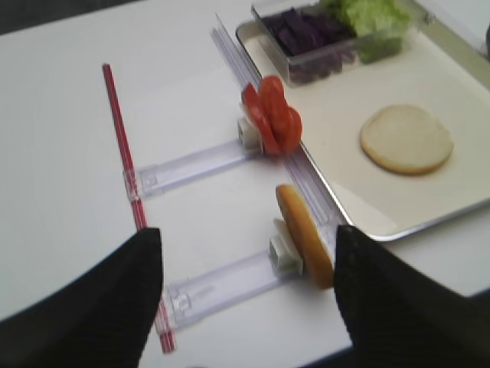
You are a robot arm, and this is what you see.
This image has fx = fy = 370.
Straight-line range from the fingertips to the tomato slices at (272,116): 284mm.
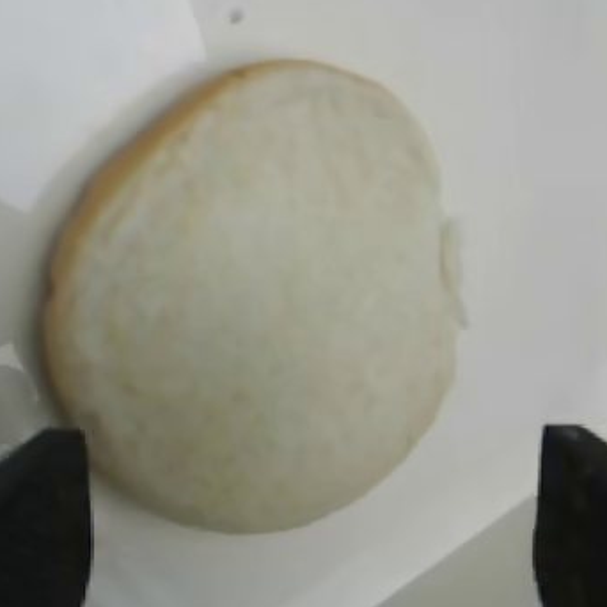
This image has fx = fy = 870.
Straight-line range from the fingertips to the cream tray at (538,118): 129mm.
